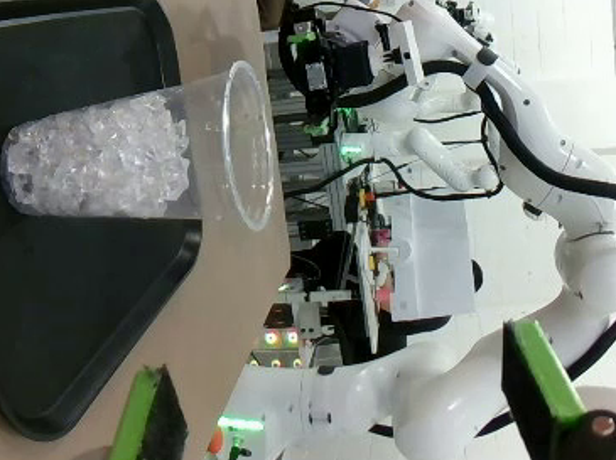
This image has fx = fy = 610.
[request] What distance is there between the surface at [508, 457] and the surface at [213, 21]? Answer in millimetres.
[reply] 3082
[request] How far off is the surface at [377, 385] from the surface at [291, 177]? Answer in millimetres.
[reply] 1887
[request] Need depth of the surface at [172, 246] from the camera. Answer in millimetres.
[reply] 578
